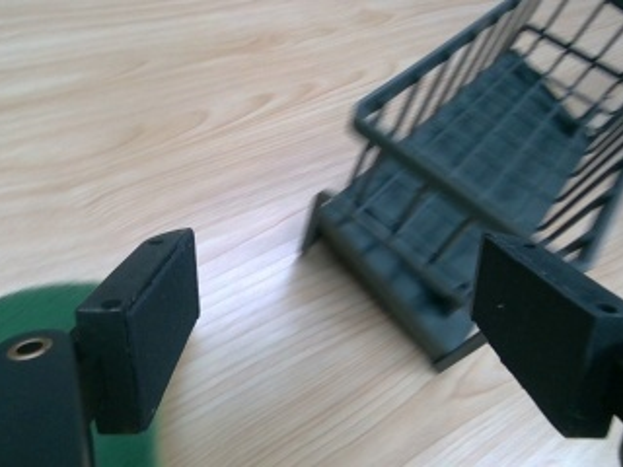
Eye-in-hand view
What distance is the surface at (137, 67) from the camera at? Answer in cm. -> 29 cm or so.
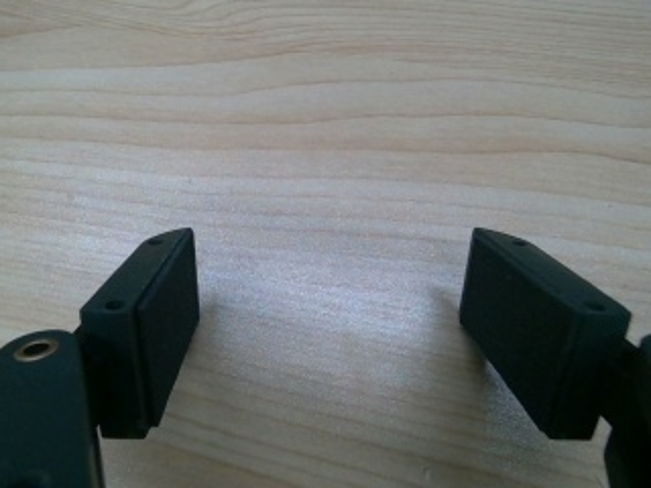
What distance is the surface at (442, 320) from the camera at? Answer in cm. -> 11 cm or so.
